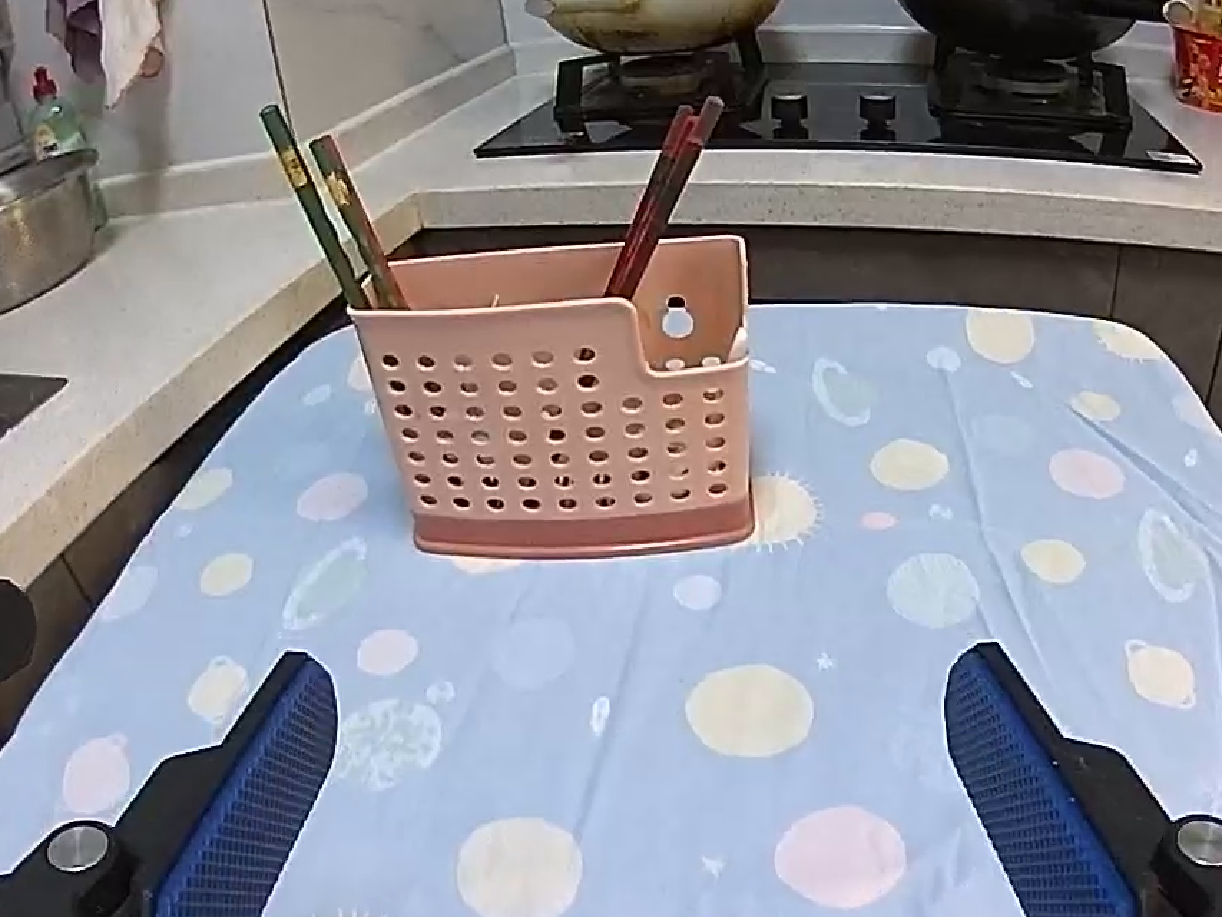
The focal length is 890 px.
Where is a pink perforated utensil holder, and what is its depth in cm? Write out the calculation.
Location: (560, 420)
Edge pixels: (378, 415), (747, 389)
Apparent size = sqrt((747 - 378)^2 + (415 - 389)^2) = 370 px
Physical size ≈ 18.0 cm
Distance from the camera = focal length * physical size / apparent size = 890 * 18.0 / 370 = 43.3 cm
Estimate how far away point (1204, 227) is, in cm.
64.8
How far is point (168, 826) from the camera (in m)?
0.07
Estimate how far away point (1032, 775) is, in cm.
8.7
